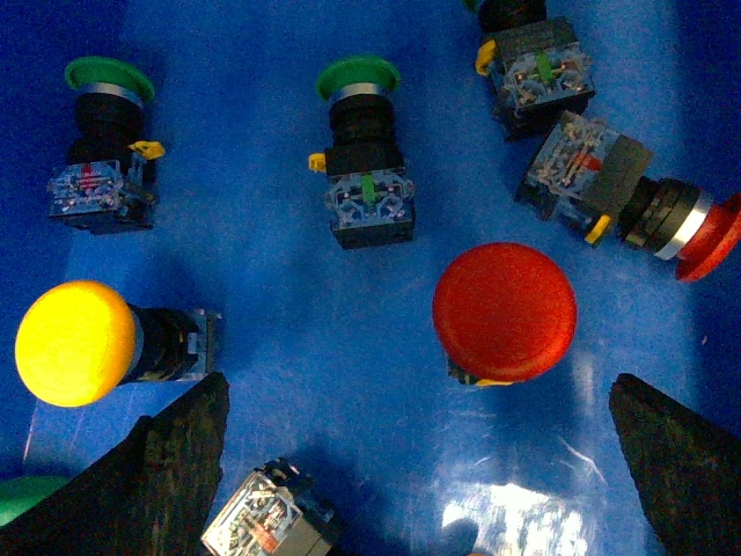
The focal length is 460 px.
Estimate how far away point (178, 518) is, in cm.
8.0
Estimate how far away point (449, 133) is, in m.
0.21
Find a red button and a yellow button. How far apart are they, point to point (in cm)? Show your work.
Red button: pixel (504, 312), depth ≈ 11.6 cm
Yellow button: pixel (76, 342), depth ≈ 13.0 cm
Offset in the image plane ≈ 11.7 cm
Depth offset = 13.0 − 11.6 = 1.4 cm
Total distance = √(offset in the image plane² + depth offset²) = √(11.7² + 1.4²) = 11.8 cm
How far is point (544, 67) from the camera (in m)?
0.18
